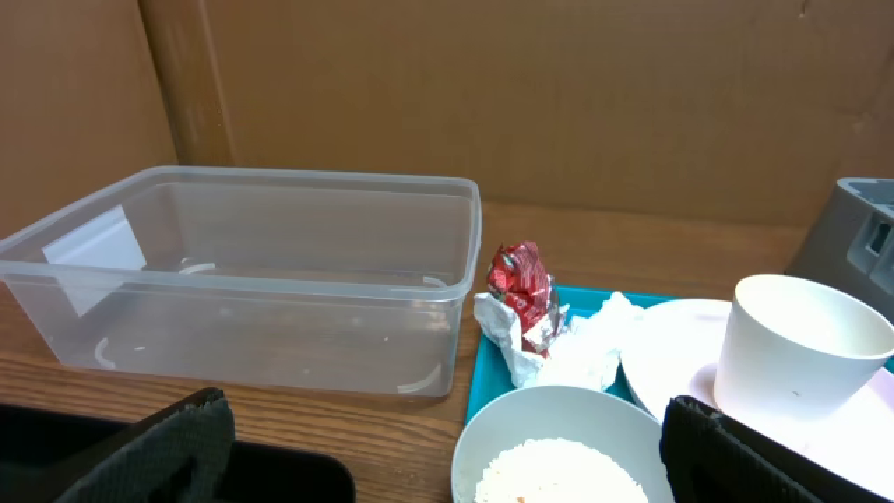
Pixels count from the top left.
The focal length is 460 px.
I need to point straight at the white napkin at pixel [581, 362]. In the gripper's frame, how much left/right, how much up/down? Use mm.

Right by 92 mm, down by 132 mm

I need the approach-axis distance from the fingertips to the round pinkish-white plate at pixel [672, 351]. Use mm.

208 mm

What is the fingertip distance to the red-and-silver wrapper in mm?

269 mm

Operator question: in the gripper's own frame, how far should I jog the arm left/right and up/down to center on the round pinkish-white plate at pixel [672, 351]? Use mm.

Right by 172 mm, down by 149 mm

